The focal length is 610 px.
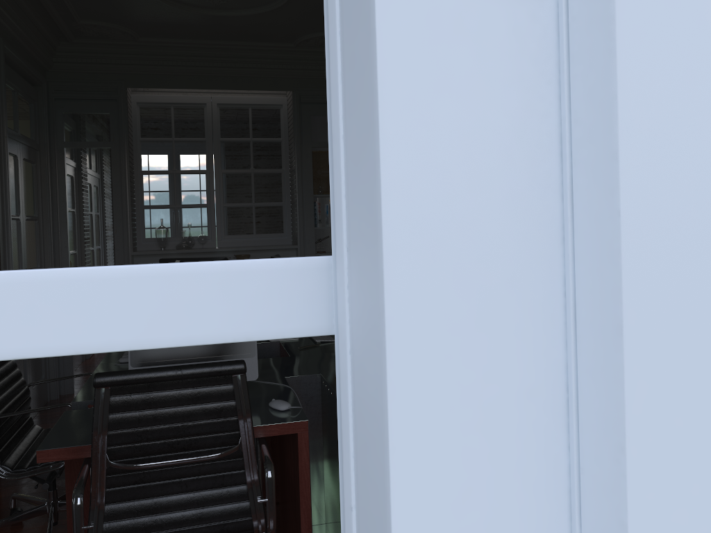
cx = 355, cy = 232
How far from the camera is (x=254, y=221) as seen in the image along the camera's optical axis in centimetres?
604

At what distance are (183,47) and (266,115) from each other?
3.43ft

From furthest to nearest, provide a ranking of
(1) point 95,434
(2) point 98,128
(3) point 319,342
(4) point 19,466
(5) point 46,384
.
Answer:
(2) point 98,128
(5) point 46,384
(3) point 319,342
(4) point 19,466
(1) point 95,434

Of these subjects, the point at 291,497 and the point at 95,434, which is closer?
the point at 95,434

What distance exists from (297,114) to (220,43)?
0.94 m

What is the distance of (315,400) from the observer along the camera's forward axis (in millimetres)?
2784

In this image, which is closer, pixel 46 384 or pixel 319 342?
pixel 319 342

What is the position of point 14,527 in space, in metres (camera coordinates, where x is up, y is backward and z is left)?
(-1.42, -2.96, 1.64)

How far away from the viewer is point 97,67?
17.4 feet

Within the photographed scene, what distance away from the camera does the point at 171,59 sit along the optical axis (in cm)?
544

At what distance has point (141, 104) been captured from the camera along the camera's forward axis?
5784mm

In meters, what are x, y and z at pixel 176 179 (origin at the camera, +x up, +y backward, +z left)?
(0.50, -5.86, 1.71)

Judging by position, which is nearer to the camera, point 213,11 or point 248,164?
point 213,11

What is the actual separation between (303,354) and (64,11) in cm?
314

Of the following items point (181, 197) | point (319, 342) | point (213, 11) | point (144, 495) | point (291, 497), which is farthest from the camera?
point (181, 197)

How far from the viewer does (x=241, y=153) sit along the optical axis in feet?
19.8

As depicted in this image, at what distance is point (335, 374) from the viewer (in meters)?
2.77

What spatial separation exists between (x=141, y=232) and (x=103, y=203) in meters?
2.85

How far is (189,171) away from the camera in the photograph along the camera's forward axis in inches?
231

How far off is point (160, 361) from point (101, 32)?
140 inches

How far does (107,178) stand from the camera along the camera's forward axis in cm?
852

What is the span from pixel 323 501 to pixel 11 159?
3.32 m

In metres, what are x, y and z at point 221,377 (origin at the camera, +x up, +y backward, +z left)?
(-0.43, -1.82, 0.40)
